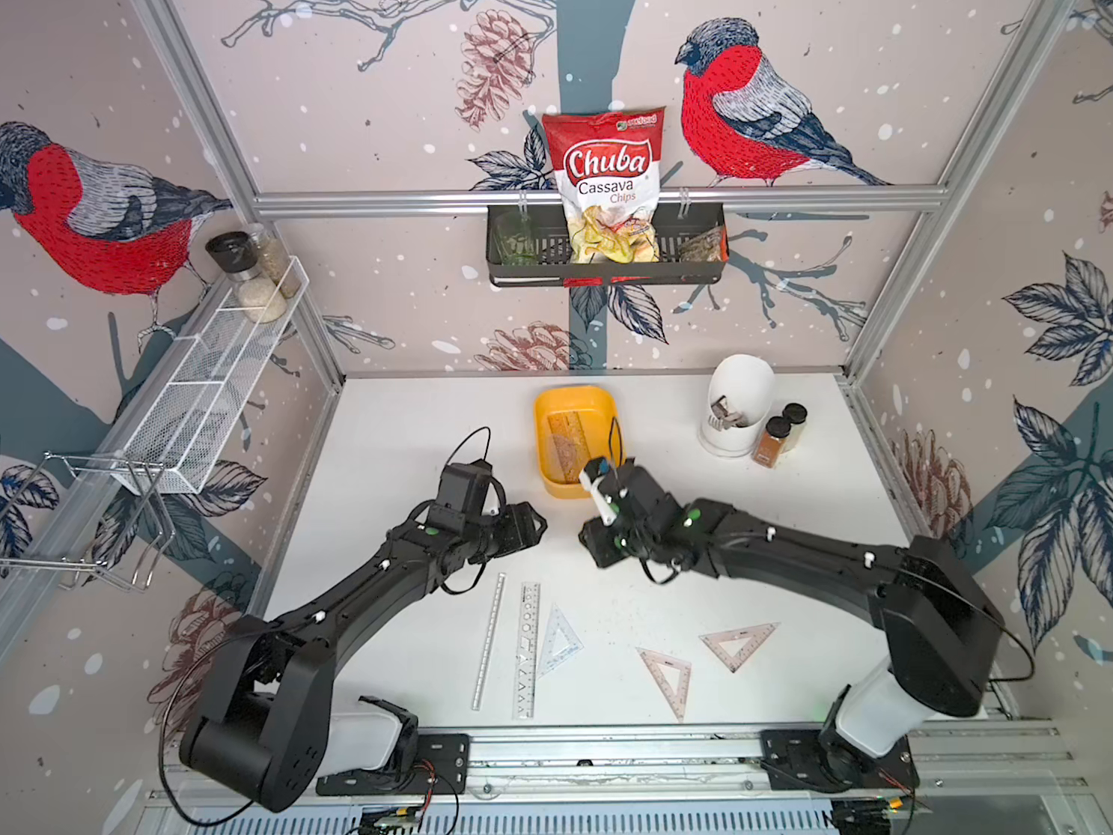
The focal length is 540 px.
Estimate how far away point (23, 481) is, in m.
0.581
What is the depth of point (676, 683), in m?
0.815
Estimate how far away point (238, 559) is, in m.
0.924
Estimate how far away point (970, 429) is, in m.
0.925
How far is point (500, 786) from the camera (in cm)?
73.7
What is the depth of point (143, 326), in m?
0.752
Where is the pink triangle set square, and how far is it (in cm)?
(677, 696), 80.2 cm
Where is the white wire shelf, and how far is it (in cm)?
(213, 381), 79.0 cm
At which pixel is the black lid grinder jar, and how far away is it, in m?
(236, 253), 0.784 m
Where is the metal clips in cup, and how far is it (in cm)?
(722, 418), 104.7 cm
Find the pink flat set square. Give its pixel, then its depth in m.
(754, 635), 0.858 m
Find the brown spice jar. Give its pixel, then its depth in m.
(767, 452), 1.037 m
